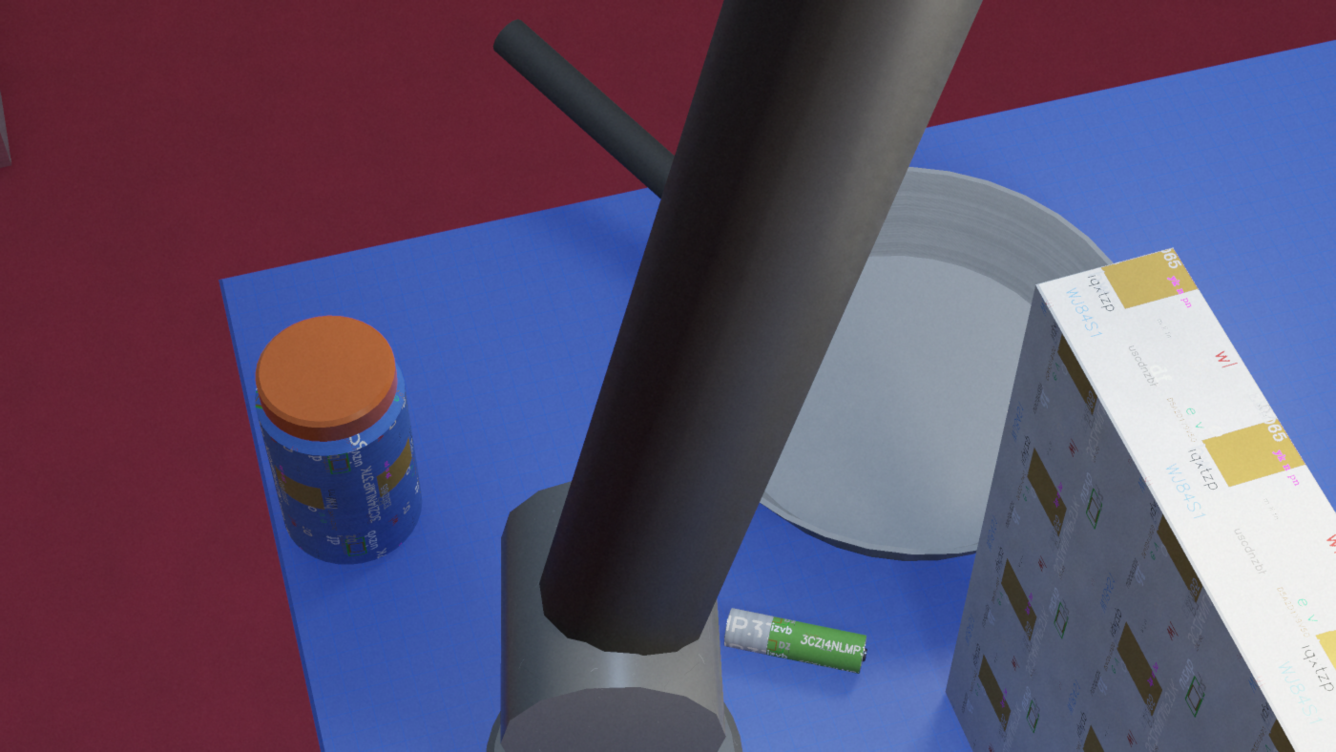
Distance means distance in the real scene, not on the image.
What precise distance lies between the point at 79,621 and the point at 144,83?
24.76 inches

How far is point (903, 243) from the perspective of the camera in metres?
1.181

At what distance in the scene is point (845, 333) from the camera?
1.152m

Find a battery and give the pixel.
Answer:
(795,640)

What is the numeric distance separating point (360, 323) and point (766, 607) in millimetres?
236

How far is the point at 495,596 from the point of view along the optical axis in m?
1.062

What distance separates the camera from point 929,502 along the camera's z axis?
1.090 meters

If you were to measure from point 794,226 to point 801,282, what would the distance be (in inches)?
1.00

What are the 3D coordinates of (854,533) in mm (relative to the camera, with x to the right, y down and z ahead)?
(91, 77, 1079)

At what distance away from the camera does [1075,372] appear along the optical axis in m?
0.773

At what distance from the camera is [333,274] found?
1.179 metres

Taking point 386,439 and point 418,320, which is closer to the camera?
point 386,439

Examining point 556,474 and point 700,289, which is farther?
point 556,474

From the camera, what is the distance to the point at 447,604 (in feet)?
3.475

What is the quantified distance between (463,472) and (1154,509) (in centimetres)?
45.3

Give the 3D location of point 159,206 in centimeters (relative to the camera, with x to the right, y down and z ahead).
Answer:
(-49.5, -16.5, 215.2)

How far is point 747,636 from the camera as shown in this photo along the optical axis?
1.032 metres
